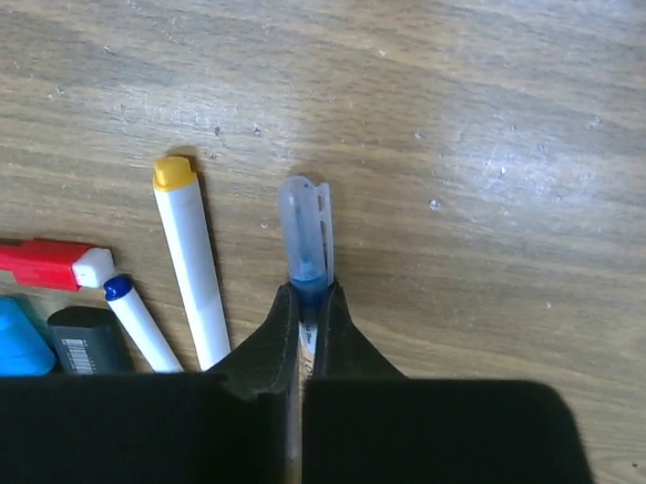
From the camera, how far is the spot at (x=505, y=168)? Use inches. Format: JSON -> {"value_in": 4.7}
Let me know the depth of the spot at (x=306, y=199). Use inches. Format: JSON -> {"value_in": 5.0}
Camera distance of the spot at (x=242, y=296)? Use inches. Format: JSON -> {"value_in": 6.2}
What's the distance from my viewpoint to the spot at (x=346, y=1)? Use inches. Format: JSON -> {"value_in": 4.0}
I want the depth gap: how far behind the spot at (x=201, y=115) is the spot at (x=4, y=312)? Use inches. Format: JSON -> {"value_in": 1.6}
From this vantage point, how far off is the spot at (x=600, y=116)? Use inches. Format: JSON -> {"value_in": 4.3}
